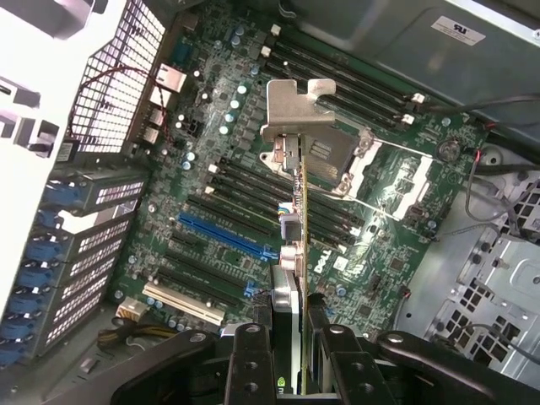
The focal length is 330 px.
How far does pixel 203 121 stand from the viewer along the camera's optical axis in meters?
0.32

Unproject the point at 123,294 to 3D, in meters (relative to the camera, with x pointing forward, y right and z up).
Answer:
(0.347, -0.153, -0.092)

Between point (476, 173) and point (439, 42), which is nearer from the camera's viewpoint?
point (439, 42)

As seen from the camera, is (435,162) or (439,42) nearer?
(439,42)

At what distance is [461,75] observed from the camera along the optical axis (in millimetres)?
259

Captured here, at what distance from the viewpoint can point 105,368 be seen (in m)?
0.27

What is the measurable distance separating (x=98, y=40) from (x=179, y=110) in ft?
0.45

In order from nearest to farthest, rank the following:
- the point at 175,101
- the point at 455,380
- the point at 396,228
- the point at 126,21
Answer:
the point at 455,380 → the point at 126,21 → the point at 175,101 → the point at 396,228

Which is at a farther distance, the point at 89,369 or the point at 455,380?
the point at 89,369

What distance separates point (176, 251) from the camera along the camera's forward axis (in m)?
0.34

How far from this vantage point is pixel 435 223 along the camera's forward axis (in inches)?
13.04

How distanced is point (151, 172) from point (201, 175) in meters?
0.05

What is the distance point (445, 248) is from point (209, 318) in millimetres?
255

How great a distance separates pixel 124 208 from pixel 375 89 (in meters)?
0.26

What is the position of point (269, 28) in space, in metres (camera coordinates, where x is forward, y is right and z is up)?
(0.307, 0.000, 0.166)

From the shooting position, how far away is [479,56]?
22.1 centimetres

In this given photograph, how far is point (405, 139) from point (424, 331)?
0.694ft

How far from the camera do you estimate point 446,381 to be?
8.6 cm

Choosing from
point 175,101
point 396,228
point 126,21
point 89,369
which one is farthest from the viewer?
point 396,228

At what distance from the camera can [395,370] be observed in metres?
0.10

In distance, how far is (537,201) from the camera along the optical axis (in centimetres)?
31.4

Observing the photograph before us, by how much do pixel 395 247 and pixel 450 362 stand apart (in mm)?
260

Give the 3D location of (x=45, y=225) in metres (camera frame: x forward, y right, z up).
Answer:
(0.220, -0.149, -0.013)
